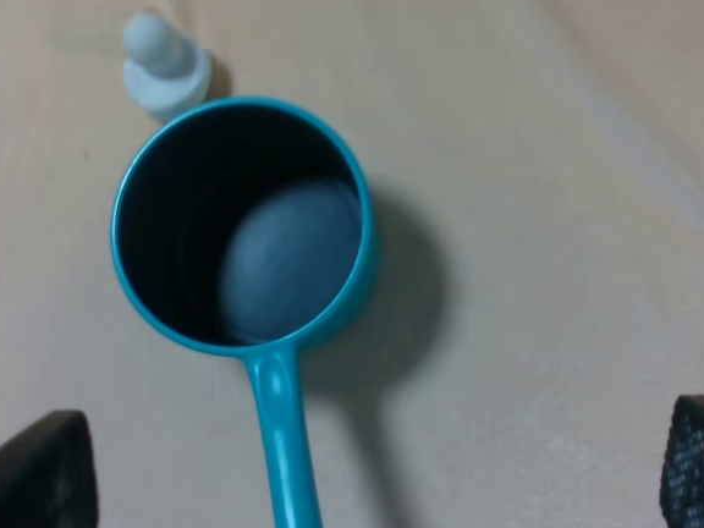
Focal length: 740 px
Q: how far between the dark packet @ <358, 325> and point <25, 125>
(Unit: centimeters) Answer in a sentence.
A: This image doesn't seem to have a dark packet in it.
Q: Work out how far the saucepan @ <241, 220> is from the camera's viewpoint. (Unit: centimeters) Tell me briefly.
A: Somewhere near 36.9 centimetres.
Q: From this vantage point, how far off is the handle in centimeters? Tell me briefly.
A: Approximately 27.1 centimetres.
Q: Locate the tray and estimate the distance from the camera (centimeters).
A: I can't spot any tray.
